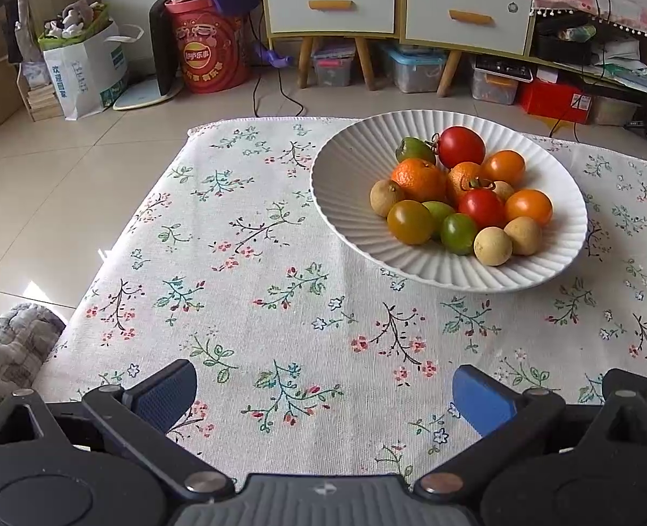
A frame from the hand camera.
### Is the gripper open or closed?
The gripper is open.

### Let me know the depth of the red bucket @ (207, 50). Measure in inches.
43.9 inches

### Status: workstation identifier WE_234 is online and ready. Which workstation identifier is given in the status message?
The workstation identifier given is WE_234.

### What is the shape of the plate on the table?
Round, with a ribbed rim

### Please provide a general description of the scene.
A table covered with a floral cloth holds a white plate of assorted small produce in red, orange, green and tan. Behind it, on a tiled floor, are a red bucket, a white bag and several storage containers near a cabinet with drawers. The two fingers of a gripper are visible at the bottom of the view.

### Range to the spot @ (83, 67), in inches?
43.1 inches

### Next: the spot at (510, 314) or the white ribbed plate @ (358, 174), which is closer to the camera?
the spot at (510, 314)

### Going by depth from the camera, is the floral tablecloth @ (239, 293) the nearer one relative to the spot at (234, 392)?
no

